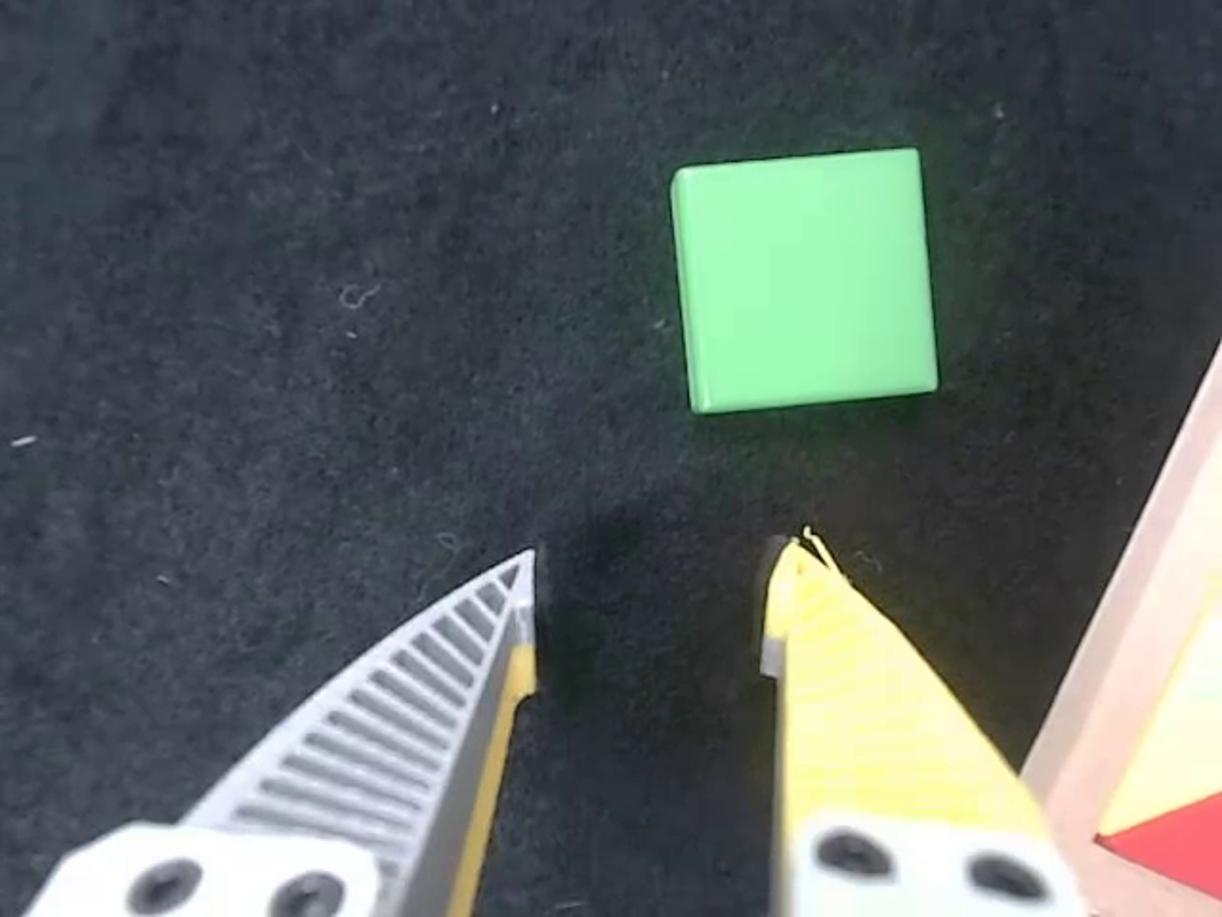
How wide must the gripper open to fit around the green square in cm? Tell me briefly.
Best guess: 3.6 centimeters.
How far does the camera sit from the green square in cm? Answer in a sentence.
It's roughly 12.4 centimeters from the lens.
